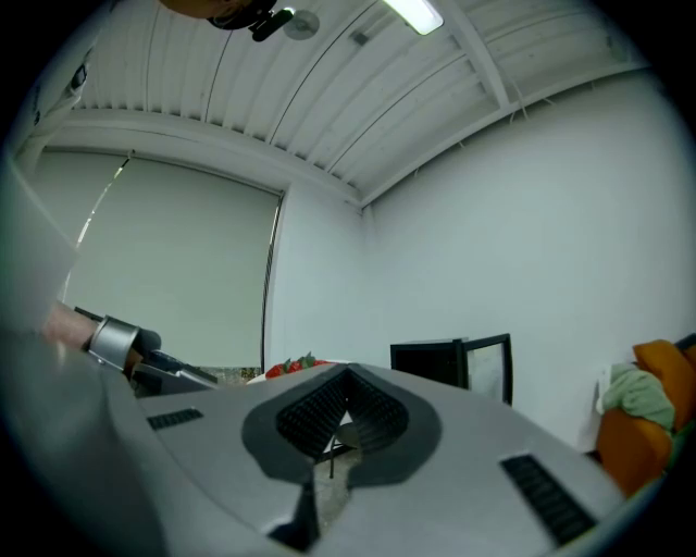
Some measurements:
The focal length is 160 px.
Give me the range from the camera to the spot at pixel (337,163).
approximately 163.3 centimeters
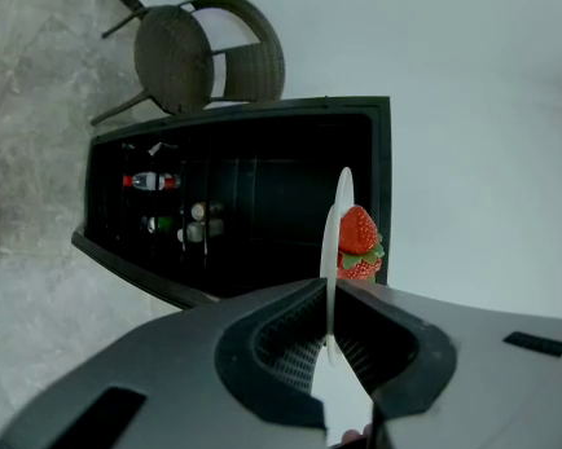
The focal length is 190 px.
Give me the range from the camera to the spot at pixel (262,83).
approximately 70.2 centimeters
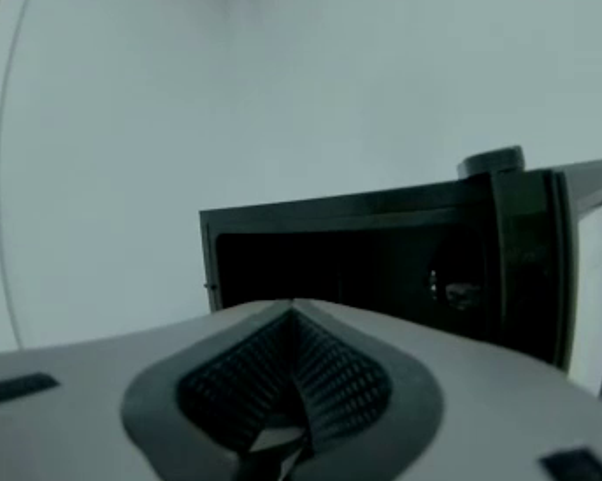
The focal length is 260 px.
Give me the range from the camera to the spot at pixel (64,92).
approximately 58.7 centimeters
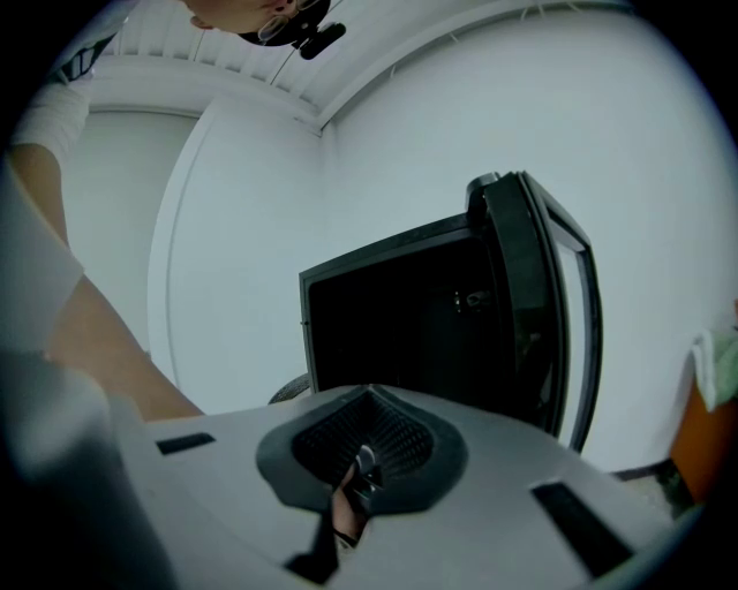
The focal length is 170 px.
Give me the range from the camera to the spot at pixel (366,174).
approximately 96.6 centimeters
